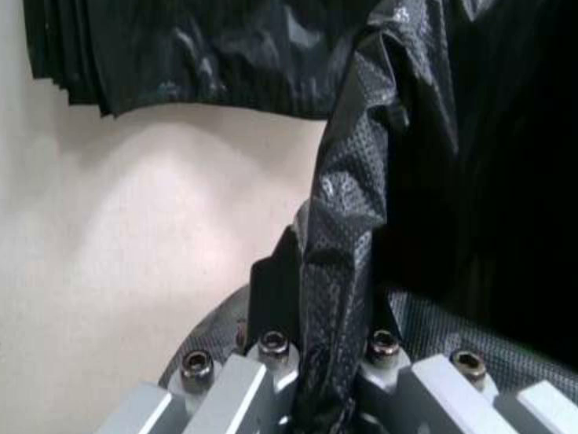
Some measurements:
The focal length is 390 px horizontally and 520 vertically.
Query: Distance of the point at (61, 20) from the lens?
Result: 267 millimetres.
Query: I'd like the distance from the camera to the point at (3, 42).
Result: 305 millimetres.
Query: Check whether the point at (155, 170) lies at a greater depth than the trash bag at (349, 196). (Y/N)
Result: Y.
